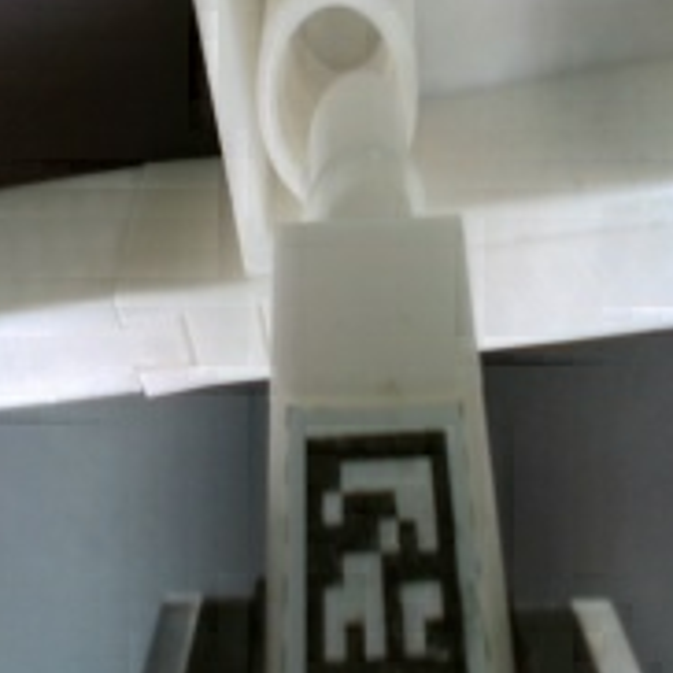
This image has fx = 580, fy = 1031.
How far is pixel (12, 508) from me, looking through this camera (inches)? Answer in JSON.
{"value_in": 9.4}
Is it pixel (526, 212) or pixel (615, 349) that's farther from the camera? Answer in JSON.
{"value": "pixel (615, 349)"}
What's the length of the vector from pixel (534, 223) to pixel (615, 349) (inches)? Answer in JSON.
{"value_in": 2.9}
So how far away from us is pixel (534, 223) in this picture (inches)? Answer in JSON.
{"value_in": 5.4}
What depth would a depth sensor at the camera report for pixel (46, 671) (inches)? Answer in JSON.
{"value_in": 11.8}
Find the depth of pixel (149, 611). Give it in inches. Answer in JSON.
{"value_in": 10.7}
